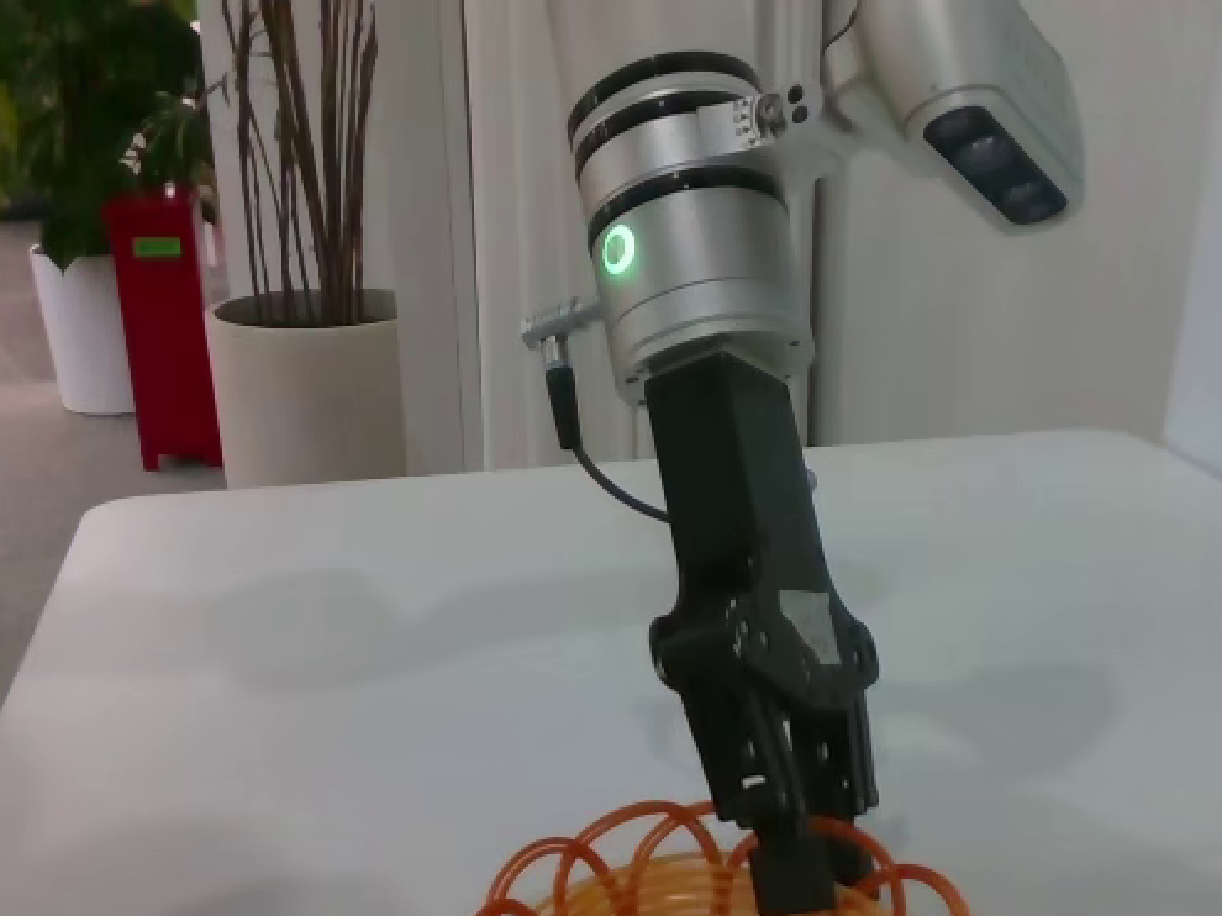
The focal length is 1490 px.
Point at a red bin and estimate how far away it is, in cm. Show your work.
Pixel: (166, 307)
Edge pixels: (150, 190), (173, 461)
Span in pixels = √((173 - 150)² + (461 - 190)²) = 272 px
Real span ≈ 55.4 cm
Depth = focal length × real span / span in pixels = 1490 × 55.4 / 272 = 303.5 cm
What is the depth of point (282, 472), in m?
2.388
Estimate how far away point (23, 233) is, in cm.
501.8
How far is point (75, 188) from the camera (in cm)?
324.9
